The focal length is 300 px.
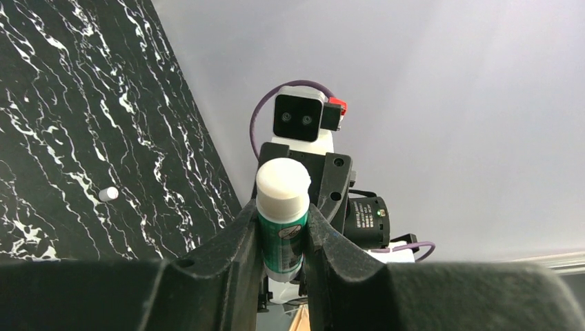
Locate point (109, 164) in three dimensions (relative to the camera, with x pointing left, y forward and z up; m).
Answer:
(0.306, 0.509, 0.007)

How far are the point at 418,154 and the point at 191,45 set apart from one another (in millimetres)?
654

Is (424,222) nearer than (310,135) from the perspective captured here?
No

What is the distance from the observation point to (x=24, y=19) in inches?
17.35

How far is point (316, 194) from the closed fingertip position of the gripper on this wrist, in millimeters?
78

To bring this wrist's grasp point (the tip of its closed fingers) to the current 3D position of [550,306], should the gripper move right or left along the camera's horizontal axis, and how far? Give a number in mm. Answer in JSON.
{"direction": "right", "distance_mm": 30}

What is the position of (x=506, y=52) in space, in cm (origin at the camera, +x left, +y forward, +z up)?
(-45.4, 60.8, 23.9)

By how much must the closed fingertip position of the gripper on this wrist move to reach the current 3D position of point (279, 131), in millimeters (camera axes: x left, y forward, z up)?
(4, 120, 51)

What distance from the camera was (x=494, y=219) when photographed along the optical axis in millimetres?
751

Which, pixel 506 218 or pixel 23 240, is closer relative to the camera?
pixel 23 240

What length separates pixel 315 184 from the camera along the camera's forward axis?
0.23 metres

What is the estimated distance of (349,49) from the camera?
0.70 meters

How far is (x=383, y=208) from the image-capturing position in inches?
12.05

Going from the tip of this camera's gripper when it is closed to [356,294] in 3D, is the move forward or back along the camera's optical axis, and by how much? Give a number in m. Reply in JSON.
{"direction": "back", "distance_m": 0.105}

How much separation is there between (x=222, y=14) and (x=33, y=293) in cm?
83.3

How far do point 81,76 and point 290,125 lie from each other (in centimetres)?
44.4

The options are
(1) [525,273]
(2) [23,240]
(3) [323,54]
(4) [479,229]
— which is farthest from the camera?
(4) [479,229]

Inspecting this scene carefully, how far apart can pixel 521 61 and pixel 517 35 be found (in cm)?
5.3

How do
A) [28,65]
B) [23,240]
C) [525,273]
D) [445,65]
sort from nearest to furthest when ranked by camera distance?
[525,273]
[23,240]
[28,65]
[445,65]

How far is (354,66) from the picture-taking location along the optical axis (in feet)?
2.33

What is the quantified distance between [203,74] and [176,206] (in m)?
0.38

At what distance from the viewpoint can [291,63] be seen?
0.74 meters

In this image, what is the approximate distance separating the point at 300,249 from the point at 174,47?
806mm

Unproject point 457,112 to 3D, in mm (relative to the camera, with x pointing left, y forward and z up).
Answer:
(-390, 676, 129)

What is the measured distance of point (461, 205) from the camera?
0.76 metres

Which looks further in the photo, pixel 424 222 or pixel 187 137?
pixel 424 222

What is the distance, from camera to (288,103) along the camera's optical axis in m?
0.26
